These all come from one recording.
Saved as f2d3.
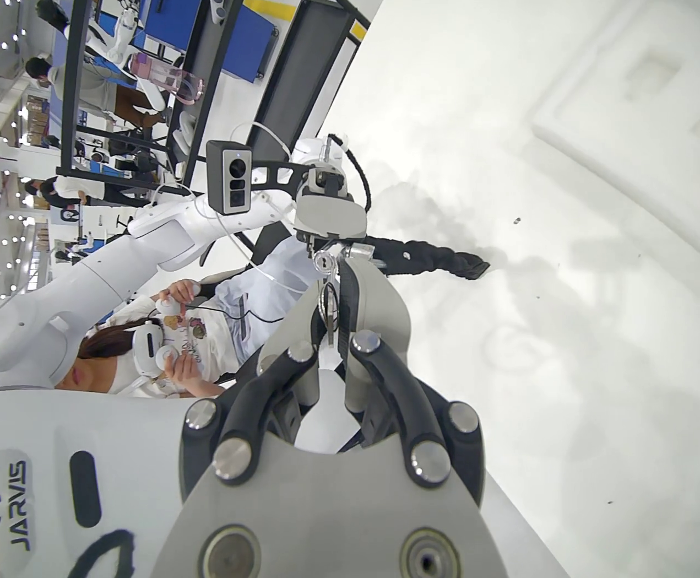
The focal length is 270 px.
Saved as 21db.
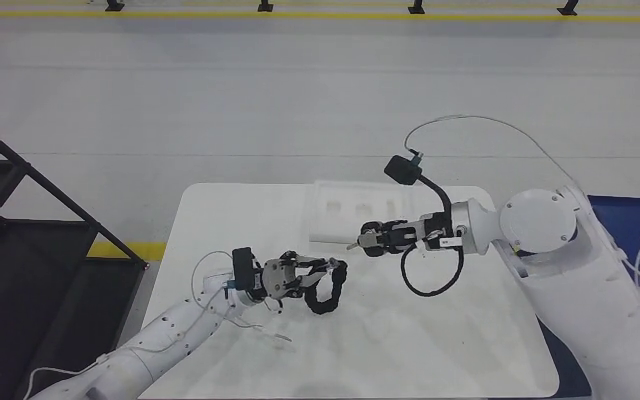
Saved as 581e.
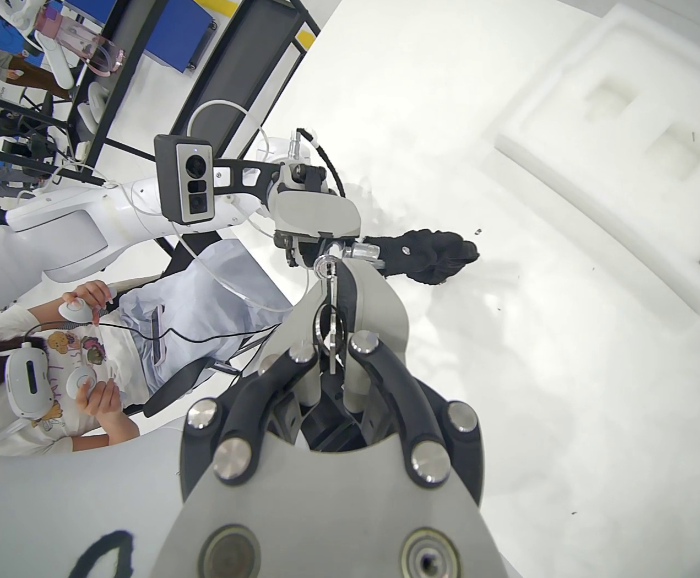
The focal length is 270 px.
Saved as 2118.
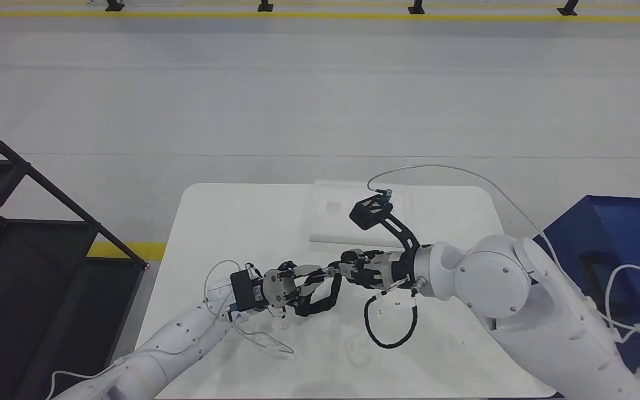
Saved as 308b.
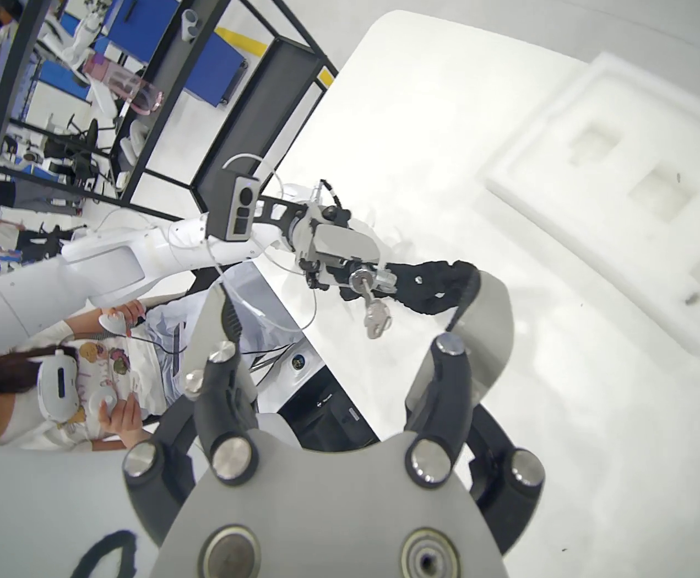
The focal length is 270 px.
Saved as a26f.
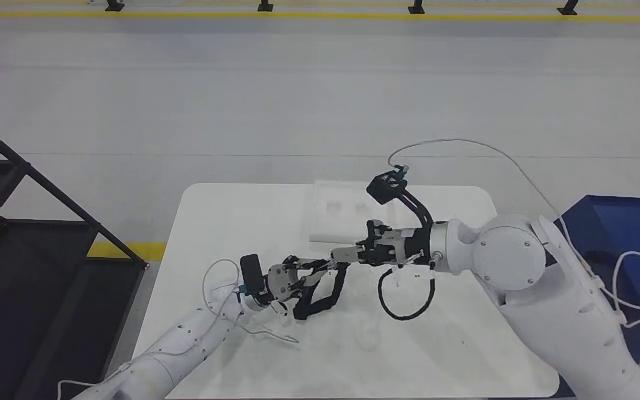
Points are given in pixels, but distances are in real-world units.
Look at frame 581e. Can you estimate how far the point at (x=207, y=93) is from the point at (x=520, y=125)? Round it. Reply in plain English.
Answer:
The Euclidean distance from the point at (x=520, y=125) to the point at (x=207, y=93) measures 47 in.
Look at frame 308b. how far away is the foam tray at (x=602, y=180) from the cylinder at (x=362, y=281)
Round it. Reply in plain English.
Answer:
The actual distance between the cylinder at (x=362, y=281) and the foam tray at (x=602, y=180) is close to 13 in.
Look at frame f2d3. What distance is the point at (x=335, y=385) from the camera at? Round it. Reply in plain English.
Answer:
The point at (x=335, y=385) lies at roughly 22 in from the camera.
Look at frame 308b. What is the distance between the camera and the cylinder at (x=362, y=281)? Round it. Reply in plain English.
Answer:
The cylinder at (x=362, y=281) is at a depth of 8 in.
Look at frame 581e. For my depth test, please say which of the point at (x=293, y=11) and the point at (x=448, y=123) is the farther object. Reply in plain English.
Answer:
Between the point at (x=293, y=11) and the point at (x=448, y=123), the object deeper in the scene is the point at (x=293, y=11).
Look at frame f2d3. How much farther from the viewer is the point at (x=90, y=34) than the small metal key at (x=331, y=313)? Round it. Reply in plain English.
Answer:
The difference in camera distance, the point at (x=90, y=34) minus the small metal key at (x=331, y=313), is 57 in.
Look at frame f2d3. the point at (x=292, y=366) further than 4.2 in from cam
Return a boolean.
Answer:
false
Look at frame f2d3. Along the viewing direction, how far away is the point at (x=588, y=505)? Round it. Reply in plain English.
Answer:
From where the picture was taken, the point at (x=588, y=505) is about 12 in away.
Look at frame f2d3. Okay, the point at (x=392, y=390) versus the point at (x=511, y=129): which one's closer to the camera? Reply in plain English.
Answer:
In the depth comparison of the point at (x=392, y=390) and the point at (x=511, y=129), the closer one is the point at (x=392, y=390).
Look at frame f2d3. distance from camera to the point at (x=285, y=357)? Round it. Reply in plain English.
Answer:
The z-distance from the camera to the point at (x=285, y=357) is 3 in.
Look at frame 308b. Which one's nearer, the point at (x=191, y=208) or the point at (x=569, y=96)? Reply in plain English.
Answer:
Of the two, the point at (x=191, y=208) and the point at (x=569, y=96), the one nearest the camera is the point at (x=569, y=96).
